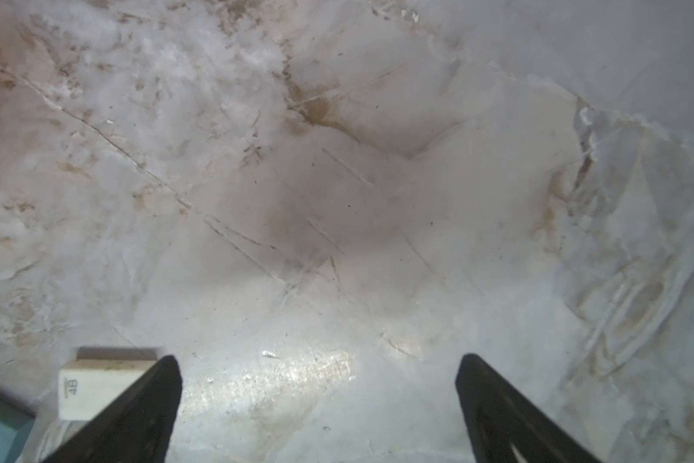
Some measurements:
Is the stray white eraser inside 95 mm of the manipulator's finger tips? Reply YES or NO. NO.
